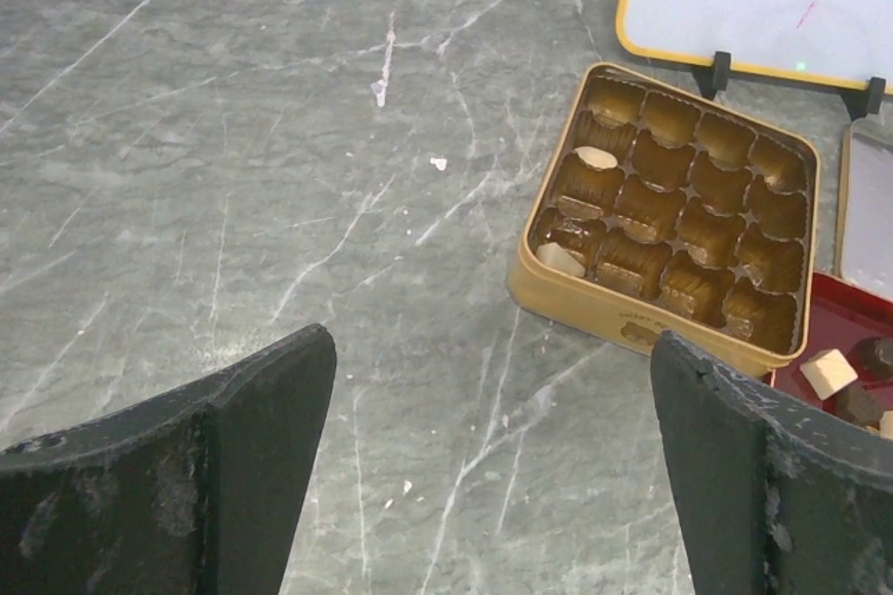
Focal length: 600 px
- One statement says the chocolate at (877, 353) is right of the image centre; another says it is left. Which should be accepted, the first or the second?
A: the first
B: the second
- A
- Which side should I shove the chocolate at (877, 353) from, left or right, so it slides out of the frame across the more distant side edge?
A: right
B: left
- A
